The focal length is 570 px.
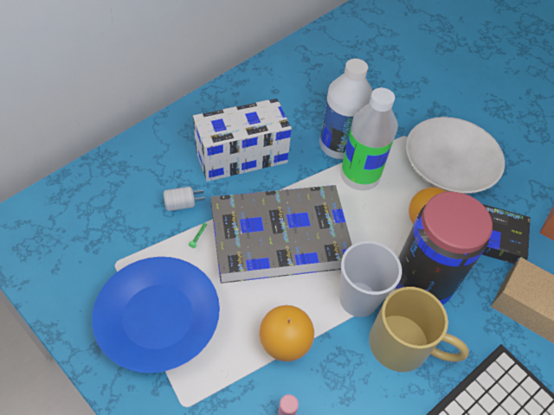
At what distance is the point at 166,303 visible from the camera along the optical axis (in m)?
0.725

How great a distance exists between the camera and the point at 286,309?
0.673 m

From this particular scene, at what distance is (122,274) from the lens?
731mm

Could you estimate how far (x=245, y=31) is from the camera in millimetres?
1138

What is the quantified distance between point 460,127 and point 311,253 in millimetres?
345

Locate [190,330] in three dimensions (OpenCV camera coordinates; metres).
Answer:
(-0.107, 0.153, 0.704)

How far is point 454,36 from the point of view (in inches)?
42.45

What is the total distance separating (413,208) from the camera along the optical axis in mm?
788

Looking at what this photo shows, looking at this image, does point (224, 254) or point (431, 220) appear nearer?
point (431, 220)

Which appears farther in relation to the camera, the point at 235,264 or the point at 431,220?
the point at 235,264

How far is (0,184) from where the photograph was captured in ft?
3.067

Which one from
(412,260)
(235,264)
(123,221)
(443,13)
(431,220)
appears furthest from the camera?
(443,13)

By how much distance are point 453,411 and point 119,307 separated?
0.420 meters

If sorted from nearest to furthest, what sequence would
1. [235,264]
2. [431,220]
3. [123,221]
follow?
[431,220] < [235,264] < [123,221]

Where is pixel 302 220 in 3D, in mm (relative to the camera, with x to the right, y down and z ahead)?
(35, 17, 782)

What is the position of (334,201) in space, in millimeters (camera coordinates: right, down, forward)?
(81, -9, 804)

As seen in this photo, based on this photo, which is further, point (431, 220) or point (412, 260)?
point (412, 260)

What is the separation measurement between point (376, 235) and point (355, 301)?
0.478 feet

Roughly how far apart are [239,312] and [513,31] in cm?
78.5

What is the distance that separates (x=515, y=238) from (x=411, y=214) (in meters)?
0.147

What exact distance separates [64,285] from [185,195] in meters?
0.198

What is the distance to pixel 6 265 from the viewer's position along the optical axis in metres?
0.750

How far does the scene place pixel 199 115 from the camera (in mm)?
816
